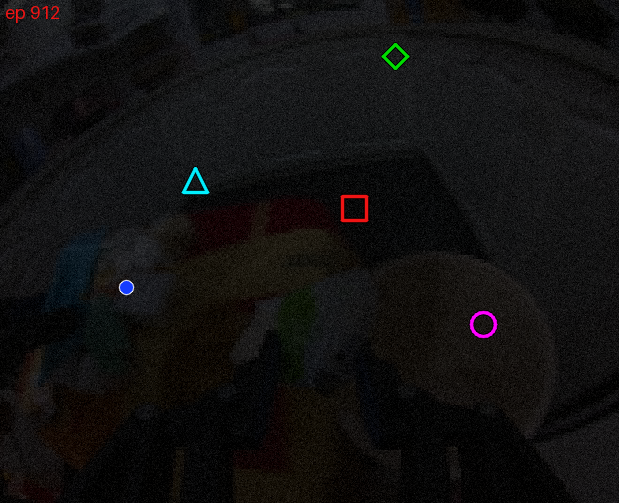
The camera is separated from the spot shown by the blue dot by 27.2 cm.
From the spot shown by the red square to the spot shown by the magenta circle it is 87.9 cm.
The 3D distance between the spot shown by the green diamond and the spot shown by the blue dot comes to 133.4 cm.
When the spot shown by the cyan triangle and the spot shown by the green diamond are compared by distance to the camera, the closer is the spot shown by the green diamond.
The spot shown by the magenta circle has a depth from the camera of 32.3 cm.
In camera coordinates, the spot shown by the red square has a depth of 115.1 cm.
